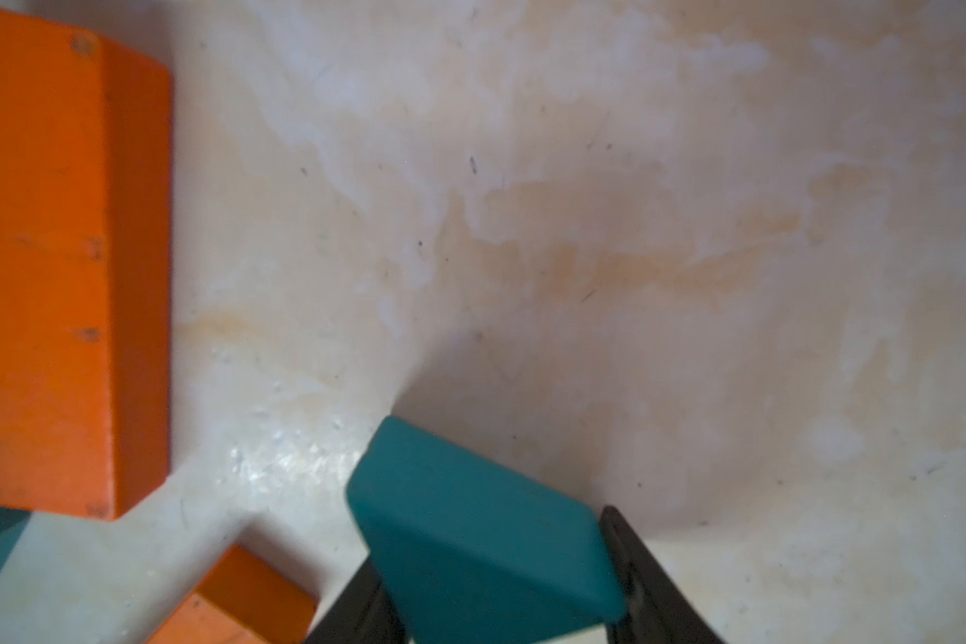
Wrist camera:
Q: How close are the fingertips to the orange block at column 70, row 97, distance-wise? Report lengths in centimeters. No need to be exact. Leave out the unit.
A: 12
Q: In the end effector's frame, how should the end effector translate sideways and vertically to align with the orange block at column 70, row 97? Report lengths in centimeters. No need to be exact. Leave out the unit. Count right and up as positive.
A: (-8, 9)
